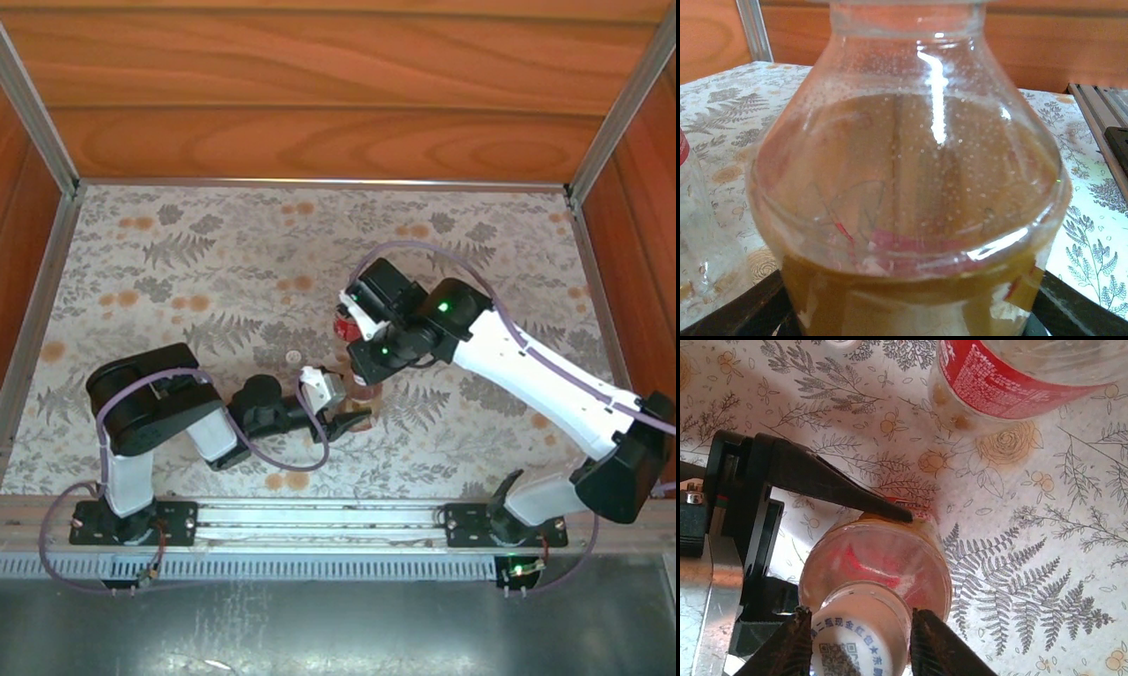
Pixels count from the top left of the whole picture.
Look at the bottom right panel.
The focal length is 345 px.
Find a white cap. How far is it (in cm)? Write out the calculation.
Location: (853, 657)
Opposite edges: (812, 646), (908, 648)
Span in pixels = sqrt((908 - 812)**2 + (648 - 646)**2) = 96 px
Real span ~ 2.7 cm
Distance from the camera = focal length * real span / span in pixels = 345 * 2.7 / 96 = 9.7 cm
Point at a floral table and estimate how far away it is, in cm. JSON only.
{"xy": [1067, 588], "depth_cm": 26.2}
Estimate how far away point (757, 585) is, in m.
0.211
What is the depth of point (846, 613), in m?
0.095
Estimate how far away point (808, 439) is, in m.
0.278
